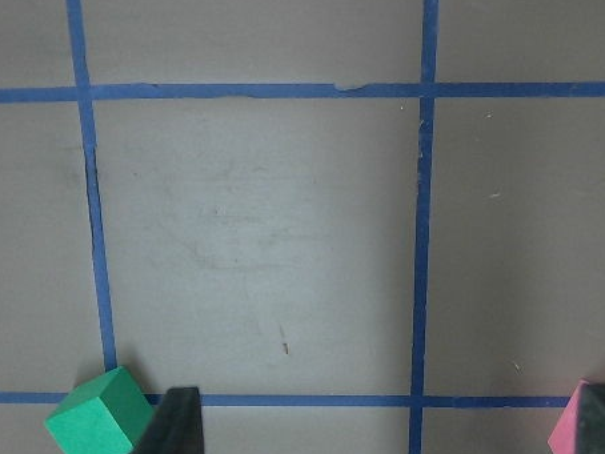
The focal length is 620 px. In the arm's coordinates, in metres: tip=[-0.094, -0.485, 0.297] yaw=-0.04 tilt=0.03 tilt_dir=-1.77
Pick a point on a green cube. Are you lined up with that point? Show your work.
Green cube: pixel (97, 424)
Going straight down, the gripper lands at: (370, 202)
Gap right in the image ≈ -0.194 m
Gap up in the image ≈ -0.146 m
Image right, in the arm's axes = (cos(yaw), sin(yaw)) = (cos(-0.04), sin(-0.04)) = (0.999, -0.040)
Image up, in the arm's axes = (-sin(yaw), cos(yaw)) = (0.040, 0.999)
Move = gap right · image right + gap up · image up = -0.194 · (0.999, -0.040) + (-0.146) · (0.040, 0.999) = (-0.200, -0.138) m
Goal = tip + move = (-0.094, -0.485) + (-0.200, -0.138) = (-0.294, -0.623) m
Distance to move = √((-0.200)² + (-0.138)²) = 0.243 m
Lined up (within 0.02 m)? 0.243 ≥ 0.02, so no
